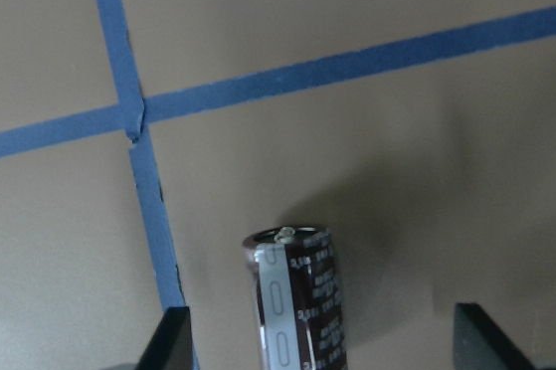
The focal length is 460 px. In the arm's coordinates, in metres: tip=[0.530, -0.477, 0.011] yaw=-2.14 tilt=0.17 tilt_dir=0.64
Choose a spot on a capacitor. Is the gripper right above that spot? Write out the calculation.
Capacitor: pixel (290, 259)
Going straight down, the gripper lands at: (318, 319)
Gap right in the image ≈ -0.007 m
Gap up in the image ≈ 0.025 m
Image right, in the arm's axes = (cos(yaw), sin(yaw)) = (cos(-2.14), sin(-2.14)) = (-0.539, -0.842)
Image up, in the arm's axes = (-sin(yaw), cos(yaw)) = (0.842, -0.539)
Move = gap right × image right + gap up × image up = -0.007 × (-0.539, -0.842) + 0.025 × (0.842, -0.539) = (0.025, -0.008) m
New position = tip + move = (0.530, -0.477) + (0.025, -0.008) = (0.555, -0.485) m
Distance to move = √(0.025² + (-0.008)²) = 0.026 m
Lined up (within 0.02 m)? 0.026 ≥ 0.02, so no
